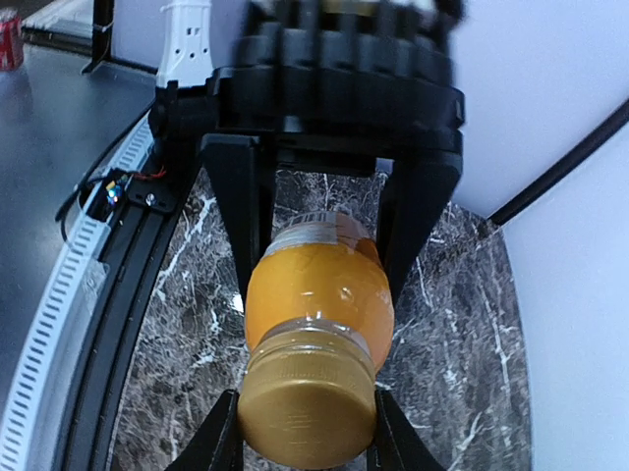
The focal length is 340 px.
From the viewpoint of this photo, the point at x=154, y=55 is 55 cm away.
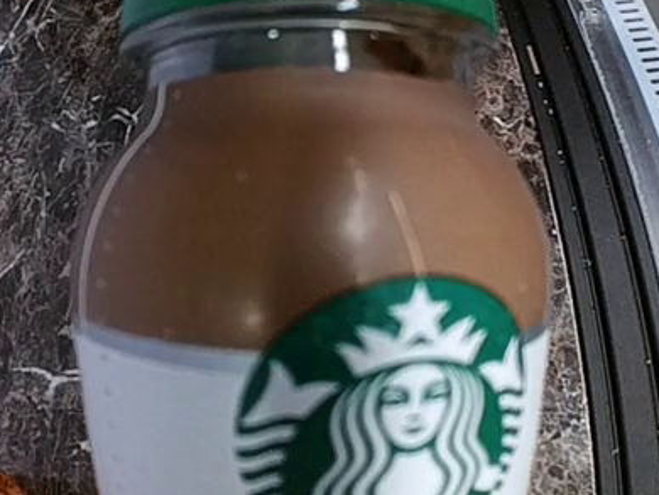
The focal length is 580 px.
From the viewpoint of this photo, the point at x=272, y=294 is 5 cm away.
